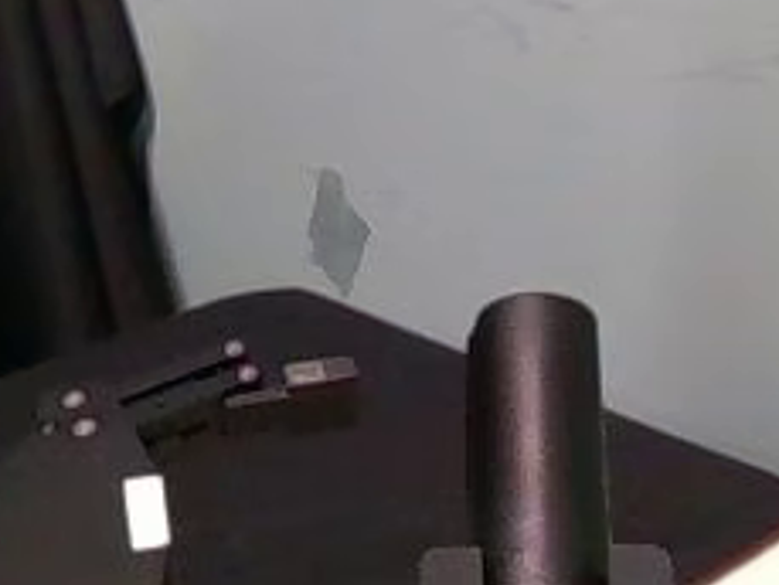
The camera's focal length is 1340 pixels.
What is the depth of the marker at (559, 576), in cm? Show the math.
Real size ≈ 1.4 cm
Opposite edges: (489, 579), (608, 574)
Apparent size = √((608 − 489)² + (579 − 574)²) = 119 px
Depth = focal length × real size ÷ apparent size = 1340 × 1.4 ÷ 119 = 15.8 cm
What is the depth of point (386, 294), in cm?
75.2
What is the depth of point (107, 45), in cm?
92.0
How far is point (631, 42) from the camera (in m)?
0.540
